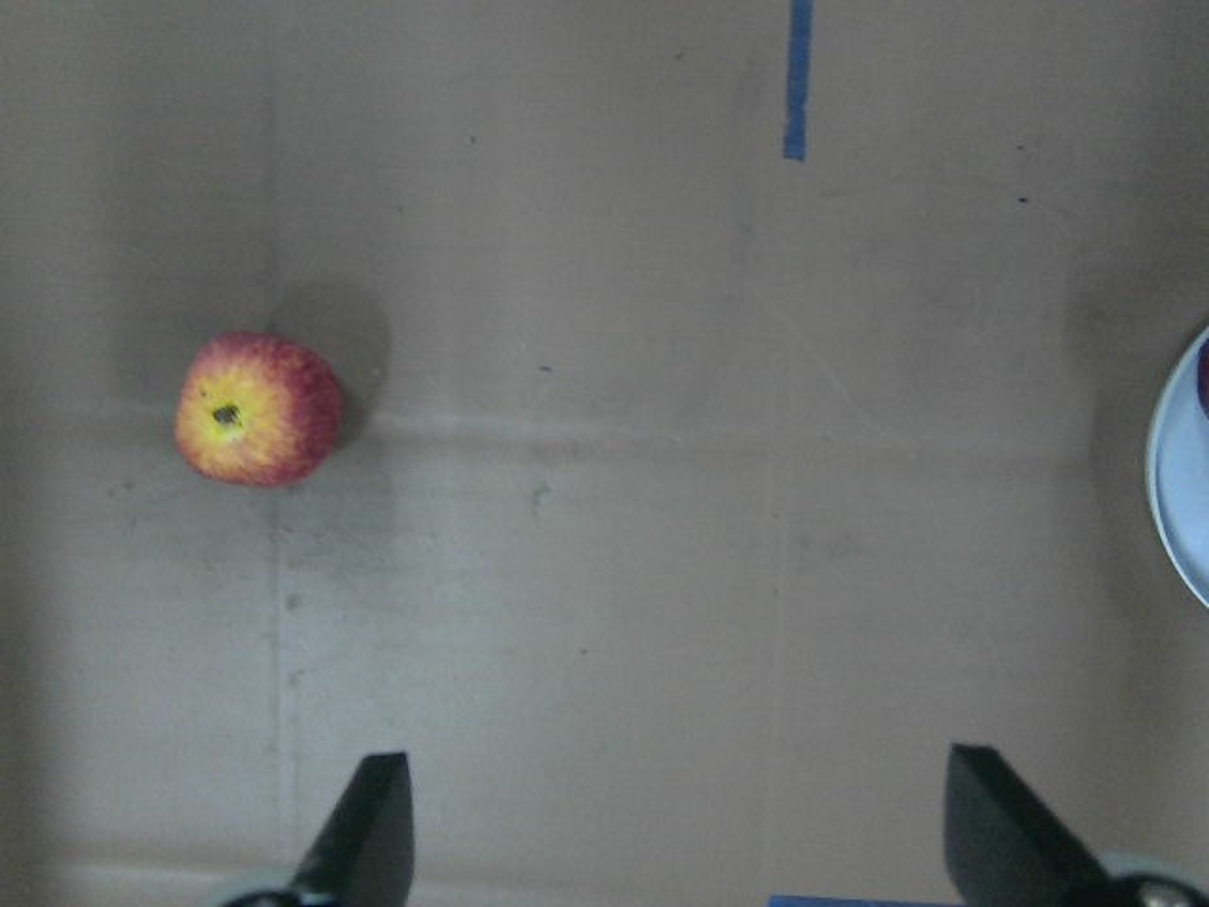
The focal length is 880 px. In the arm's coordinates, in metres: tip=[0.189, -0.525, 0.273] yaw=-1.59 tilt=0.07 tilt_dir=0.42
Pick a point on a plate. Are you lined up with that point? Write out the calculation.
Plate: pixel (1177, 444)
Where the gripper would land: (654, 550)
Offset right in the image ≈ 0.245 m
Offset up in the image ≈ 0.047 m
Image right, in the arm's axes = (cos(yaw), sin(yaw)) = (cos(-1.59), sin(-1.59)) = (-0.019, -1.000)
Image up, in the arm's axes = (-sin(yaw), cos(yaw)) = (1.000, -0.019)
Move = offset right × image right + offset up × image up = 0.245 × (-0.019, -1.000) + 0.047 × (1.000, -0.019) = (0.042, -0.246) m
Target = tip + move = (0.189, -0.525) + (0.042, -0.246) = (0.231, -0.771) m
Length of the move = √(0.042² + (-0.246)²) = 0.250 m
Lined up (within 0.02 m)? 0.250 ≥ 0.02, so no
